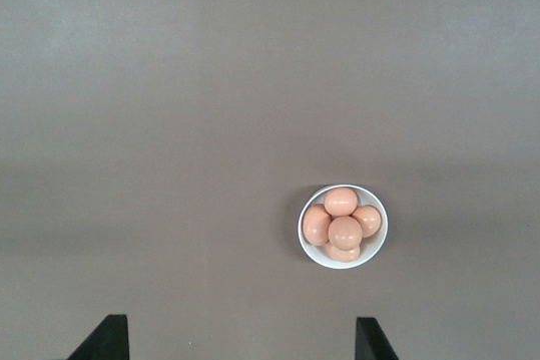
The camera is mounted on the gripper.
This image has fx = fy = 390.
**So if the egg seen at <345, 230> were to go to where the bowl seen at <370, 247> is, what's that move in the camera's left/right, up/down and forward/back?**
1.6 inches right, then 1.0 inches down, then 1.1 inches forward

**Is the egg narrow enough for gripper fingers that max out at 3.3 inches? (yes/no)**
yes

